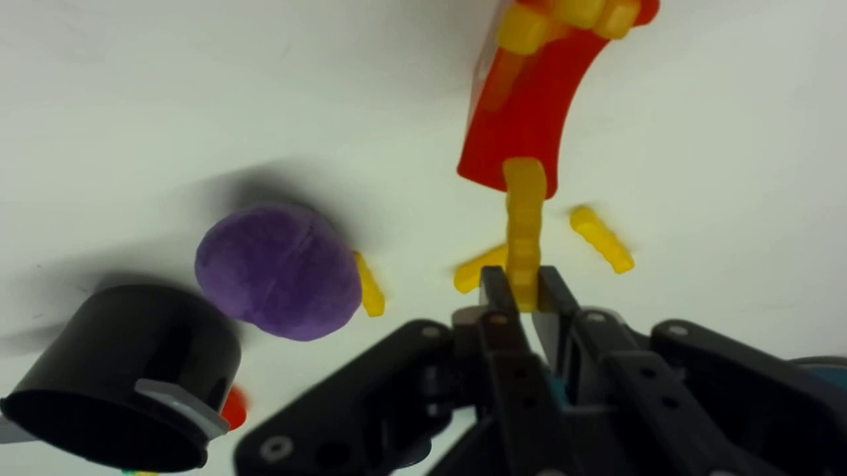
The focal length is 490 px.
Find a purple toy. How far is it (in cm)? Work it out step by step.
Position in the image: (277, 271)
Opposite edges: (204, 236), (361, 301)
Size in the image = √((361 - 204)² + (301 - 236)²) = 170 px
Real size ≈ 8.7 cm
Distance from the camera = focal length × real size / size in the image = 490 × 8.7 / 170 = 25.1 cm
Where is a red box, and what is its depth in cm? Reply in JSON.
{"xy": [523, 119], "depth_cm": 17.9}
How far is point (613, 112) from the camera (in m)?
0.233
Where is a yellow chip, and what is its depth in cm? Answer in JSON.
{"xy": [525, 217], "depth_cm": 15.8}
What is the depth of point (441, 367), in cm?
11.9
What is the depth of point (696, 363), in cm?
11.2
